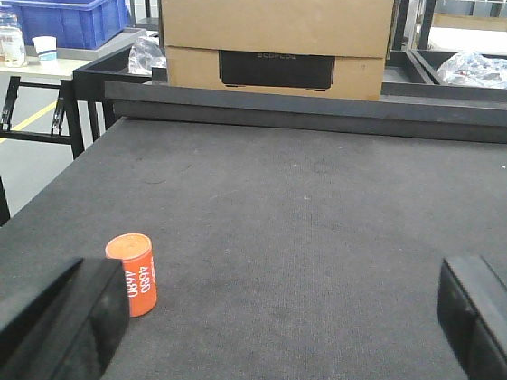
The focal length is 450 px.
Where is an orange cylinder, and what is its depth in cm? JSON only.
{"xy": [129, 248], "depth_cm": 46.9}
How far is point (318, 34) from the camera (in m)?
0.91
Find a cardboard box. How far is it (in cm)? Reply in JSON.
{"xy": [267, 33], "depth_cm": 91.6}
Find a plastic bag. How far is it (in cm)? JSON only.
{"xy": [466, 68], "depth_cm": 119.5}
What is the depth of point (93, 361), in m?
0.09
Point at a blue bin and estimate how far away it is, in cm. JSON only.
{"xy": [83, 14], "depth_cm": 155.6}
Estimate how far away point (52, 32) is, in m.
1.57
